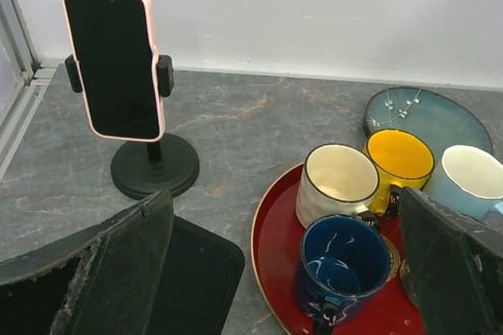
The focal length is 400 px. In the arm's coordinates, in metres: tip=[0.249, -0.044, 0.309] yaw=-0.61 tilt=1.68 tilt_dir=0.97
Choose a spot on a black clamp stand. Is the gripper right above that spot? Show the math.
Black clamp stand: at (159, 165)
Going straight down, the gripper lands: below the image
Offset right in the image: about -0.125 m
Offset up in the image: about 0.258 m
Image right, in the arm's axes = (cos(yaw), sin(yaw)) = (cos(-0.61), sin(-0.61)) = (0.820, -0.573)
Image up, in the arm's axes = (-sin(yaw), cos(yaw)) = (0.573, 0.820)
Move = offset right * image right + offset up * image up = -0.125 * (0.820, -0.573) + 0.258 * (0.573, 0.820) = (0.045, 0.283) m
New position = tip + move = (0.249, -0.044) + (0.045, 0.283) = (0.294, 0.239) m
Length of the move = sqrt(0.045^2 + 0.283^2) = 0.287 m
Lined up (within 0.02 m)? 0.287 >= 0.02, so no
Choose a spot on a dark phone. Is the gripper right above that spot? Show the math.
Dark phone: at (108, 22)
Going straight down, the gripper lands: below the image
Offset right in the image: about -0.147 m
Offset up in the image: about 0.228 m
Image right, in the arm's axes = (cos(yaw), sin(yaw)) = (cos(-0.61), sin(-0.61)) = (0.820, -0.573)
Image up, in the arm's axes = (-sin(yaw), cos(yaw)) = (0.573, 0.820)
Move = offset right * image right + offset up * image up = -0.147 * (0.820, -0.573) + 0.228 * (0.573, 0.820) = (0.010, 0.271) m
New position = tip + move = (0.249, -0.044) + (0.010, 0.271) = (0.259, 0.227) m
Length of the move = sqrt(0.010^2 + 0.271^2) = 0.271 m
Lined up (within 0.02 m)? 0.271 >= 0.02, so no
